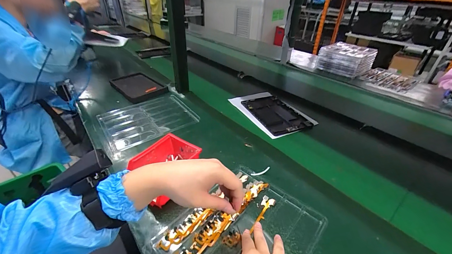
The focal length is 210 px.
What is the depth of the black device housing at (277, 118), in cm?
74.7
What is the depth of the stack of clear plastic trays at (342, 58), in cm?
121.5
